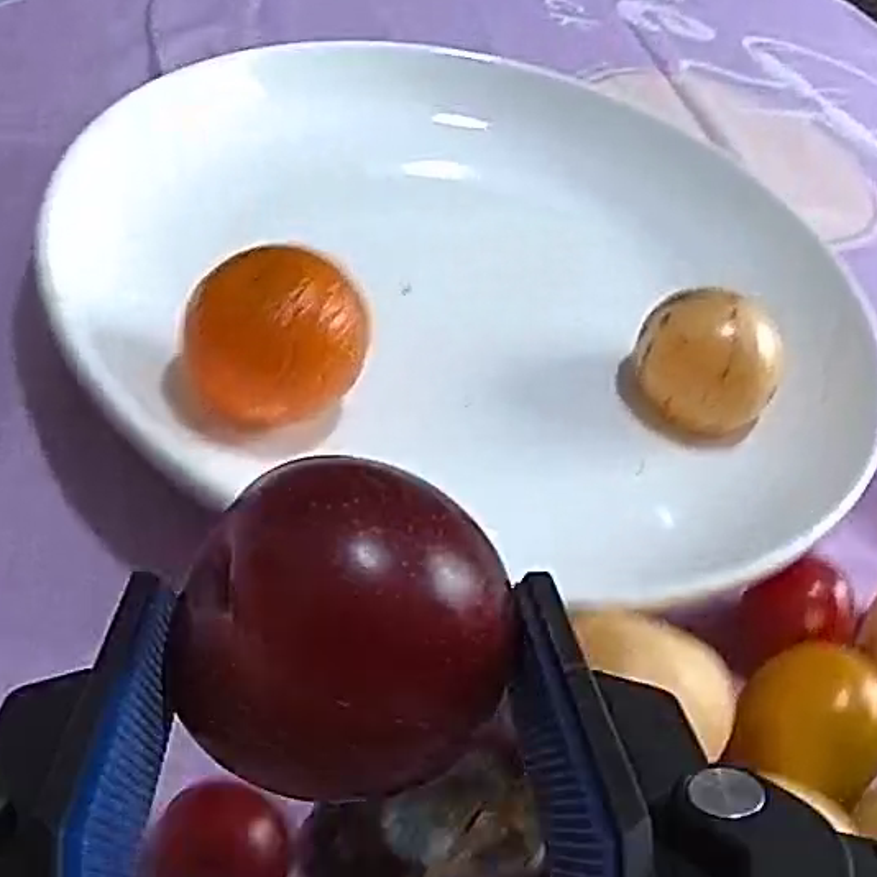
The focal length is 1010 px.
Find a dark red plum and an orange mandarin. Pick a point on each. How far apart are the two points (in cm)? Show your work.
Dark red plum: pixel (342, 651), depth ≈ 9.7 cm
Orange mandarin: pixel (276, 330), depth ≈ 23.9 cm
Gap across the image ≈ 3.7 cm
Depth gap = 23.9 - 9.7 = 14.2 cm
Distance = √(gap across the image² + depth gap²) = √(3.7² + 14.2²) = 14.7 cm
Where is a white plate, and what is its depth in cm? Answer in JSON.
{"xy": [473, 146], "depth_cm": 38.2}
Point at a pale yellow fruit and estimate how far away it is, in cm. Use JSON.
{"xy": [707, 363], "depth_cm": 26.7}
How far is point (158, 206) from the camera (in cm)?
31.4
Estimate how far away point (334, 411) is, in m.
0.271
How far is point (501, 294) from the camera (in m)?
0.323
